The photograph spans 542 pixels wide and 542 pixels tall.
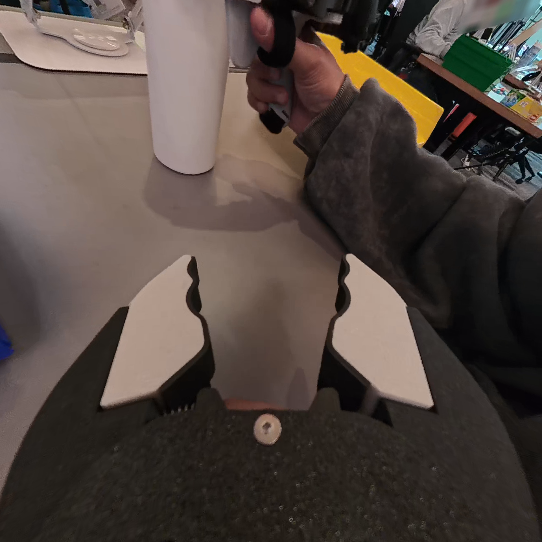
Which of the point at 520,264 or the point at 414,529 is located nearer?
the point at 414,529

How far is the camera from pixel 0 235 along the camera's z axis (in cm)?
18.0

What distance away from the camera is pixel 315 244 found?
0.282 meters

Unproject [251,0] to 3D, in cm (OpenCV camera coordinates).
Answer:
(-1.4, -18.8, 15.8)

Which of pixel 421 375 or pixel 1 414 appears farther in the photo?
pixel 1 414

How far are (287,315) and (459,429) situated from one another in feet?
0.553

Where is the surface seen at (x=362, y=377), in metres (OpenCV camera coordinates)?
(0.025, 0.029, 0.063)

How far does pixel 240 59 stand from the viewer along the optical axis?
0.189m

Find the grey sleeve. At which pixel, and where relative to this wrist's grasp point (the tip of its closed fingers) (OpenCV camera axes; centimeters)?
(410, 205), offset (16.1, -6.5, 11.7)

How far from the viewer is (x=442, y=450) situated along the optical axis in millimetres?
49

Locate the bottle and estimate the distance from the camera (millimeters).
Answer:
(184, 88), 203 millimeters

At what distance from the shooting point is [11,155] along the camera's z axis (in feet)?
0.723

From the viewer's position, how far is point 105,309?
175 millimetres

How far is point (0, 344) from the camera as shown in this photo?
0.133 m

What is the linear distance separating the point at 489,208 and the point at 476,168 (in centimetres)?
347.5

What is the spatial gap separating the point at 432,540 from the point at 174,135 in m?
0.301

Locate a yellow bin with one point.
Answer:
[381, 76]

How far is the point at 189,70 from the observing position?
19.3 cm

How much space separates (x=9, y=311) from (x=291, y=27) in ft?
0.962
